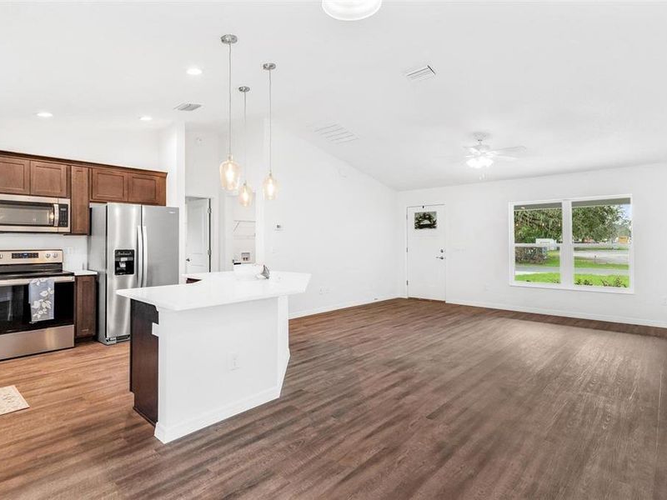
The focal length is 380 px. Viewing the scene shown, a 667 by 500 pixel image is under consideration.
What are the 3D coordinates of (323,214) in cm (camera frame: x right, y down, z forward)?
(-19, -66, 708)

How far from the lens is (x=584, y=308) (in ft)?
21.3

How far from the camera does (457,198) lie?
799cm

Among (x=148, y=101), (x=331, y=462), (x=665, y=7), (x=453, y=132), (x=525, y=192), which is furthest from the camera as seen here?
(x=525, y=192)

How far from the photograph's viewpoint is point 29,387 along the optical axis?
3.47 m

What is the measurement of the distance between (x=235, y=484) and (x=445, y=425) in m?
1.50

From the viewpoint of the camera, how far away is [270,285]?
3.32 meters

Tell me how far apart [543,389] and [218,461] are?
9.16 feet

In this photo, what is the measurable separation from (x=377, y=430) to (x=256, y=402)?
100 cm

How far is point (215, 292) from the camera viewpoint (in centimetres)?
296

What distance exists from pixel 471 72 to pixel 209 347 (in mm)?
3624

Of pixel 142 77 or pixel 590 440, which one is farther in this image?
pixel 142 77

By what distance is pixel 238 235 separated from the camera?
6956 mm

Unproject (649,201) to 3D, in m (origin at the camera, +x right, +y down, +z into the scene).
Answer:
(4.94, -0.76, 5.87)

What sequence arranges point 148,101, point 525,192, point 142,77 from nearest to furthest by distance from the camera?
point 142,77 → point 148,101 → point 525,192

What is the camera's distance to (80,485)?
2.09 meters

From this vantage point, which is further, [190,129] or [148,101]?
[190,129]

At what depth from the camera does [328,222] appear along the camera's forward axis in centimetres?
717

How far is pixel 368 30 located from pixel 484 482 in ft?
11.4

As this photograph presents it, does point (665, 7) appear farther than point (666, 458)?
Yes

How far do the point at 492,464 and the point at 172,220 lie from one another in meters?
4.88

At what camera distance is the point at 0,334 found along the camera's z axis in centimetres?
419

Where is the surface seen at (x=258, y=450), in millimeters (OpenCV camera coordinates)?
(-471, 1270, 2427)
